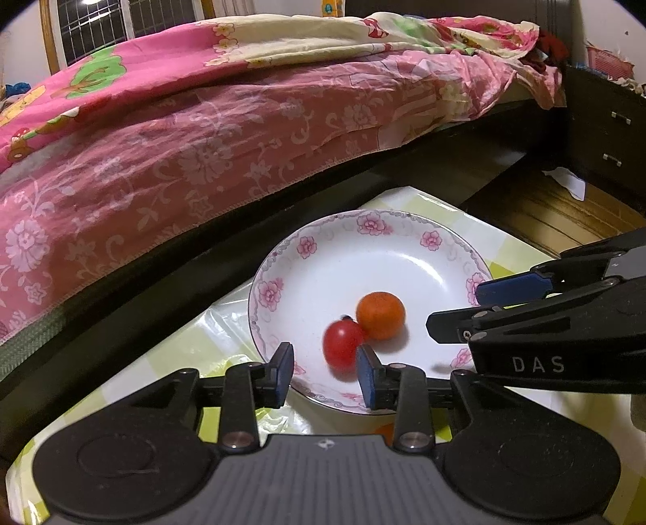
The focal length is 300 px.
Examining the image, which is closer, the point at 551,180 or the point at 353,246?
the point at 353,246

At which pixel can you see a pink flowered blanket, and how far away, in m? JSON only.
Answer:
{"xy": [202, 133], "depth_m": 0.201}

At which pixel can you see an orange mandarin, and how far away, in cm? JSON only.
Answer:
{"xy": [380, 316], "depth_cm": 19.8}

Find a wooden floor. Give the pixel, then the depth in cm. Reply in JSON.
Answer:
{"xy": [565, 210], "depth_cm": 75.2}

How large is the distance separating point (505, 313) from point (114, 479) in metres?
0.137

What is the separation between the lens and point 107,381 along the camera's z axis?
0.202m

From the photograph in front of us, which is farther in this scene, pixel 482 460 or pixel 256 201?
pixel 256 201

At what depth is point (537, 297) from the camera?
0.454 feet

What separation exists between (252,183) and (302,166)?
0.172 ft

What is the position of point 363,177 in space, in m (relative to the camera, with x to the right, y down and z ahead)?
(0.041, -0.110, 0.308)

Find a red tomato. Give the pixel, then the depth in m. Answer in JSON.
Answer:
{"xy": [342, 350], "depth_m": 0.186}

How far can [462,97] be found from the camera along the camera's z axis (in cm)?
35.4

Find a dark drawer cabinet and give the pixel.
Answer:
[606, 133]

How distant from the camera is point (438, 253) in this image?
9.68 inches

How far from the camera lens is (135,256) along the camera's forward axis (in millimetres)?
202

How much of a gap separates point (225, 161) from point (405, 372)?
0.677 feet

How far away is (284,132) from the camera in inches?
9.53

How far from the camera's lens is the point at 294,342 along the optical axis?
21.3cm

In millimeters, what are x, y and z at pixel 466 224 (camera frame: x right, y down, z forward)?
(149, -59, 289)

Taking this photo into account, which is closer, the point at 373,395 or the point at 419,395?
the point at 419,395

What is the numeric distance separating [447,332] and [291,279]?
136mm

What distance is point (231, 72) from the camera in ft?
0.690
